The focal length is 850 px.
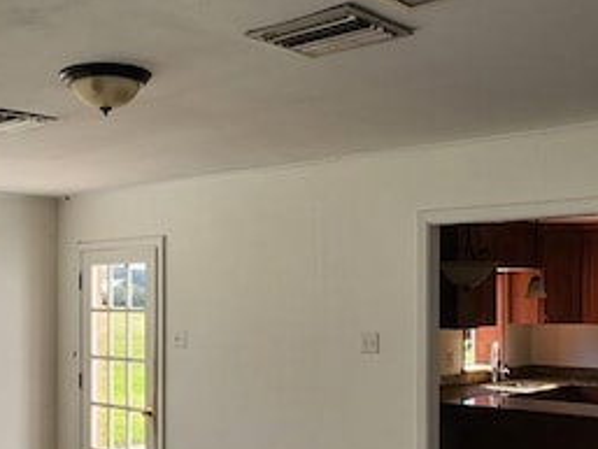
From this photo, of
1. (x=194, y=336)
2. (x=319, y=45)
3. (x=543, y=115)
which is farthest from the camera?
(x=194, y=336)

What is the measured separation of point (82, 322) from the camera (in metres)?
6.21

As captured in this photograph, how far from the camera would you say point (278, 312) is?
5145 mm

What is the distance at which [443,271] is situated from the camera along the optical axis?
6893 millimetres

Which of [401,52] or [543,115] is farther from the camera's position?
[543,115]

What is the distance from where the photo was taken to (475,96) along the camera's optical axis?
350 cm

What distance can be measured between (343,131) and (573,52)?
53.7 inches

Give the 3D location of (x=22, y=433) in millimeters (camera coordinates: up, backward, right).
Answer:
(-1567, -6059, -2064)

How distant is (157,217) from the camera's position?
5793 millimetres

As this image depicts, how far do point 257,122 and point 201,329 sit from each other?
2059 millimetres

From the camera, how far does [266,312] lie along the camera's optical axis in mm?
5200

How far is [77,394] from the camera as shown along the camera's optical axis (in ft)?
20.3

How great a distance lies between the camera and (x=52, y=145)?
4.22m

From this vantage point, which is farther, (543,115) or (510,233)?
(510,233)

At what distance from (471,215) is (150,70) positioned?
209cm

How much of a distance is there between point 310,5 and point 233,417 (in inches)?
136

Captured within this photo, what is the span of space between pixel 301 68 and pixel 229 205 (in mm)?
2505

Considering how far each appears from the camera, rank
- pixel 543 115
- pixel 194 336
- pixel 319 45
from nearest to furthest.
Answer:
pixel 319 45 < pixel 543 115 < pixel 194 336

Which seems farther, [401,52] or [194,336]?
[194,336]

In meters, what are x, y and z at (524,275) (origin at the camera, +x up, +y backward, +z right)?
(-0.55, -9.16, 2.24)

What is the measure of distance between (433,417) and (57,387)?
124 inches

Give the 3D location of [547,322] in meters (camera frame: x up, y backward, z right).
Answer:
(-0.99, -8.86, 2.39)

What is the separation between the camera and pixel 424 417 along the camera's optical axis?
14.7 feet
